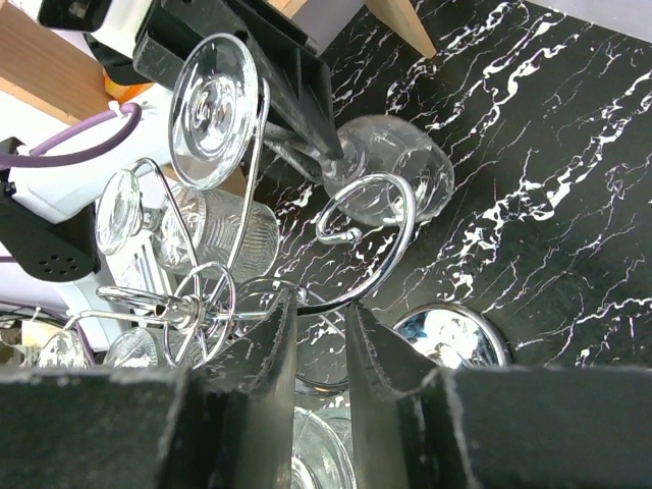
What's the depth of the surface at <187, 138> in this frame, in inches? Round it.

8 inches.

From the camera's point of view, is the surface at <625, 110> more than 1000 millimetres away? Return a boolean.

False

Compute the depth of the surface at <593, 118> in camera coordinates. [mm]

434 millimetres.

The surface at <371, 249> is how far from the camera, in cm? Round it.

55 centimetres.

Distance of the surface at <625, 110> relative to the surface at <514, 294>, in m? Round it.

0.23 metres.

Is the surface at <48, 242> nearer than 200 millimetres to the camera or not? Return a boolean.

False

